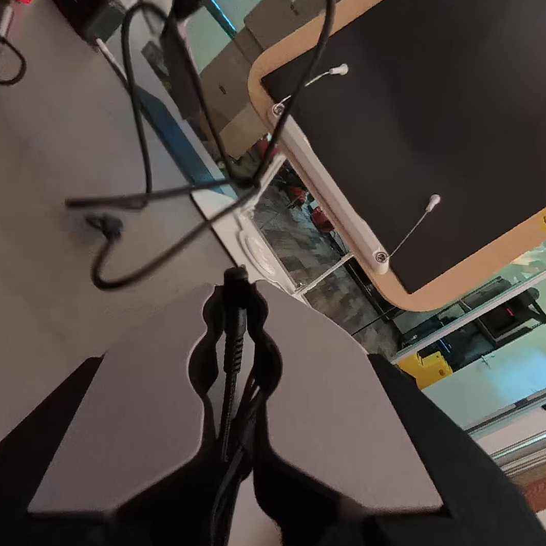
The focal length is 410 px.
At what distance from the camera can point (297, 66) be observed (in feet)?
1.587

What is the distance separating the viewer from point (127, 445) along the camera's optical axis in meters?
0.070

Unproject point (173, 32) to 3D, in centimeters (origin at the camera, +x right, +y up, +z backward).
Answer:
(-6.6, 14.9, -27.3)

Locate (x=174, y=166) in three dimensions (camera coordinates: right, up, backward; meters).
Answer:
(-0.128, 0.129, -0.527)

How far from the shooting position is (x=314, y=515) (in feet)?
0.214

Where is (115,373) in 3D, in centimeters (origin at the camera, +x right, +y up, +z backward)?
(-3.5, -2.3, -8.6)

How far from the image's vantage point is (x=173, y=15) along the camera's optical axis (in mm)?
273

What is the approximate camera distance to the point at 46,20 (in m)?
0.463

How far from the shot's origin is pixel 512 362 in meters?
4.392

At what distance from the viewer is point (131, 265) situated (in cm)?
30.7

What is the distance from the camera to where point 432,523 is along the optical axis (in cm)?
6.1

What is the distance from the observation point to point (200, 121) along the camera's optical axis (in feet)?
10.721
